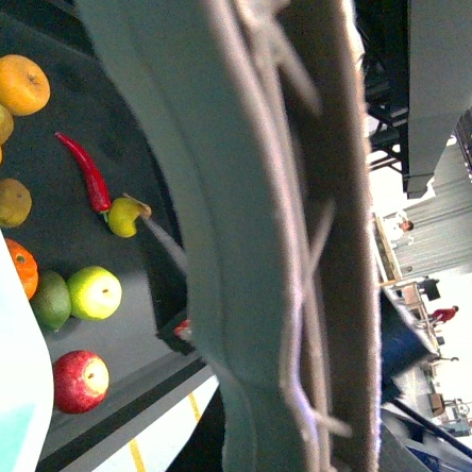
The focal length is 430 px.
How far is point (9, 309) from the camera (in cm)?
21.9
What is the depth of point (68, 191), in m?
0.69
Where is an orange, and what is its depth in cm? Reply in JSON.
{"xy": [18, 85], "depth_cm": 57.8}
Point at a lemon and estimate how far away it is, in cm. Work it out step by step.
Location: (9, 196)
Edge pixels: (3, 179), (20, 225)
Span in the image = √((20 - 3)² + (225 - 179)²) = 49 px
Actual span ≈ 6.1 cm
Distance from the camera = focal length · actual span / span in the image = 430 · 6.1 / 49 = 53.5 cm
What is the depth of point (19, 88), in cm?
57.9
